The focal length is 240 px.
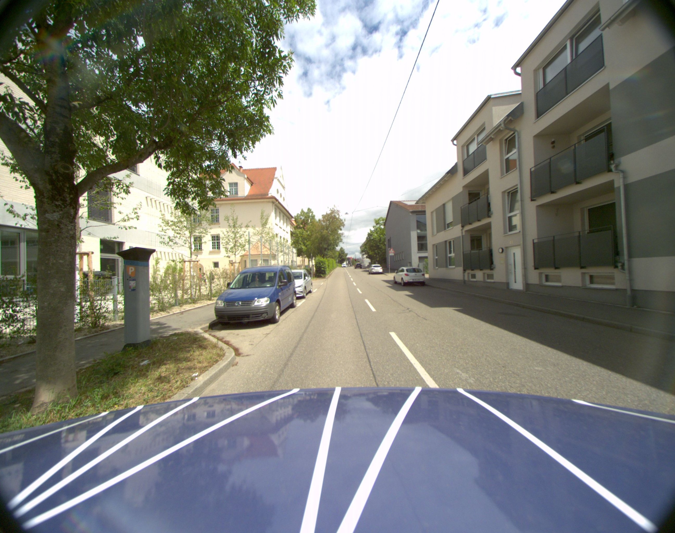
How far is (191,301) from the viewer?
32.5ft

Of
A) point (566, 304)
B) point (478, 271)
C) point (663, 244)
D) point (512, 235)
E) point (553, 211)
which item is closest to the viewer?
point (663, 244)

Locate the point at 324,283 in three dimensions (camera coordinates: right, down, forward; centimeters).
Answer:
(-149, 145, 2367)

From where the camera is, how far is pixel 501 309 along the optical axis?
8791 mm

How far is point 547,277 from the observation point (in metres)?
9.51

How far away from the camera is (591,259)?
24.5 feet

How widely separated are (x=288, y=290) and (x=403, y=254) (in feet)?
108

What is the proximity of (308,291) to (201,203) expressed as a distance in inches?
381

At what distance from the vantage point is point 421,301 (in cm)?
1105

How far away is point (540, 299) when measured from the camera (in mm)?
9342

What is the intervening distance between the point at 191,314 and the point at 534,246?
13.9m

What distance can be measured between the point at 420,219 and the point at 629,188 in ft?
108

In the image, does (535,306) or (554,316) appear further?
(535,306)

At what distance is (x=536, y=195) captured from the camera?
9.55m

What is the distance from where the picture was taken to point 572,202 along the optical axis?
8.82m

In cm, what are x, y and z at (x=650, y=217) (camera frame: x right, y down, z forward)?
(807, -133, 613)

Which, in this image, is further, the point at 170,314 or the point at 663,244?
the point at 170,314

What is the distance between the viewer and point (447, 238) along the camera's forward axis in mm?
18065

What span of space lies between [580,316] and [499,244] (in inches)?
240

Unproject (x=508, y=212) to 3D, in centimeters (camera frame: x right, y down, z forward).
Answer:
(834, -278, 1167)

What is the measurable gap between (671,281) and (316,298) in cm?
1225

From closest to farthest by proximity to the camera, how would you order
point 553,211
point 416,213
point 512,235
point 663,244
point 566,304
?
point 663,244 < point 566,304 < point 553,211 < point 512,235 < point 416,213

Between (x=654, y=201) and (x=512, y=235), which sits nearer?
(x=654, y=201)
